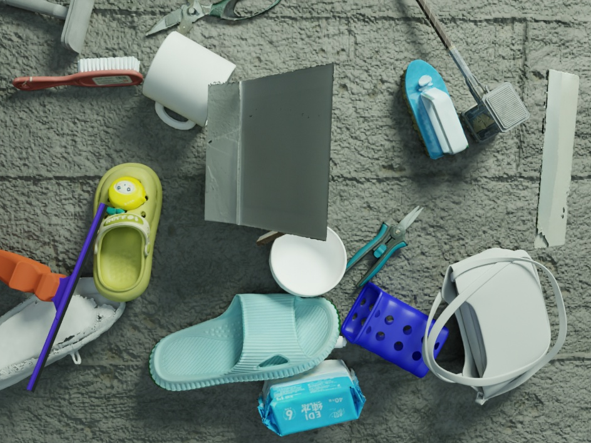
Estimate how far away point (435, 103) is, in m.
0.759
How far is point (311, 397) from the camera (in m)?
0.760
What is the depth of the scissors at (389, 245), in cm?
82.8
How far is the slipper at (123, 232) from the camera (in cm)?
75.9
